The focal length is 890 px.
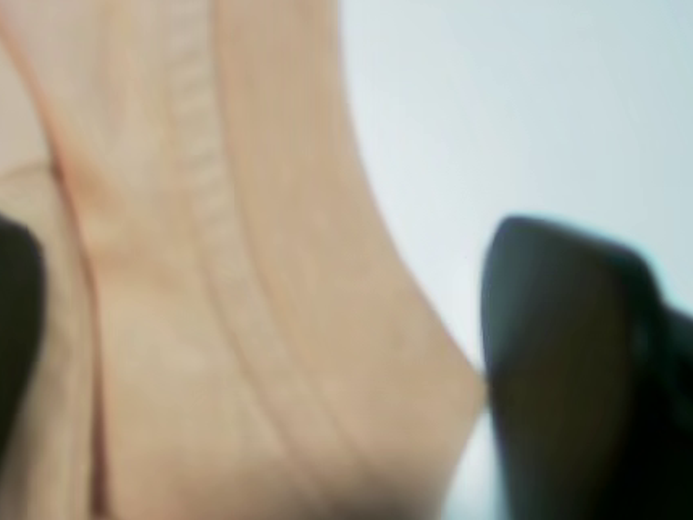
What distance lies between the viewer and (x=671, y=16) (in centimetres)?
17.0

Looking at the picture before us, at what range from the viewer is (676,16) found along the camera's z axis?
0.558ft

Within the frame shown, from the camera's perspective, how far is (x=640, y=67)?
0.551ft

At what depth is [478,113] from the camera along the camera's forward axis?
164 millimetres

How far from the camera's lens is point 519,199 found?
0.162m

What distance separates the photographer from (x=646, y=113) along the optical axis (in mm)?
167

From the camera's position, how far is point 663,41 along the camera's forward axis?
0.169 metres

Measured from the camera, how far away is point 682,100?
0.551ft

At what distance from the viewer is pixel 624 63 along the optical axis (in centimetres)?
16.8
